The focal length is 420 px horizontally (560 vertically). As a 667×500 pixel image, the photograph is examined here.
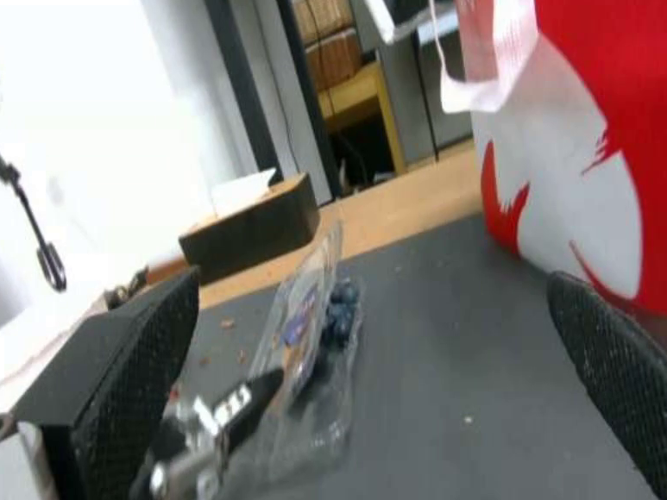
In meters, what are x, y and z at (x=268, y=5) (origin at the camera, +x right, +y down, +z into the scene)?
(-0.200, -0.563, 1.304)

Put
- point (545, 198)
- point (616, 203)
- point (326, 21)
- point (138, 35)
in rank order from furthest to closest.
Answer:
point (326, 21) > point (138, 35) > point (545, 198) > point (616, 203)

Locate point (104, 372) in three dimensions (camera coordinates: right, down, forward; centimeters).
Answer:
(-4.2, 1.7, 7.6)

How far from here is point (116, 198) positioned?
94.4cm

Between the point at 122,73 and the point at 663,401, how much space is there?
96.5cm

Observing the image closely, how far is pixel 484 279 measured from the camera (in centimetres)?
42.5

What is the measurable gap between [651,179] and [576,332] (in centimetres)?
17.2

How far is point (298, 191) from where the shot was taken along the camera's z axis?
2.309ft

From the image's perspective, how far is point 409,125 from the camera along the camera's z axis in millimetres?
2845

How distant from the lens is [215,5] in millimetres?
924

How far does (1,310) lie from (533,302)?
1.265 m

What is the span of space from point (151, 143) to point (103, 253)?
27.1 centimetres

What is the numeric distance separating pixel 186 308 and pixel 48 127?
1020mm

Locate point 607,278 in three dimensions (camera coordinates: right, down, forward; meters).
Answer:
(0.188, 0.015, 0.286)

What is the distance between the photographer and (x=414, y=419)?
31.9 centimetres

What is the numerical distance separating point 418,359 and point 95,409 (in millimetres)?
328

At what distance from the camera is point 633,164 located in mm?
236

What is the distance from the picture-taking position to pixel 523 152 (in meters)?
0.327

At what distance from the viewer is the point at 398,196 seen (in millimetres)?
727

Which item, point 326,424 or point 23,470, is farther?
point 326,424

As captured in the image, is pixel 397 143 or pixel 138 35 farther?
pixel 397 143

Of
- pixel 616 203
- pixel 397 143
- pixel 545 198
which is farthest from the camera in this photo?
pixel 397 143
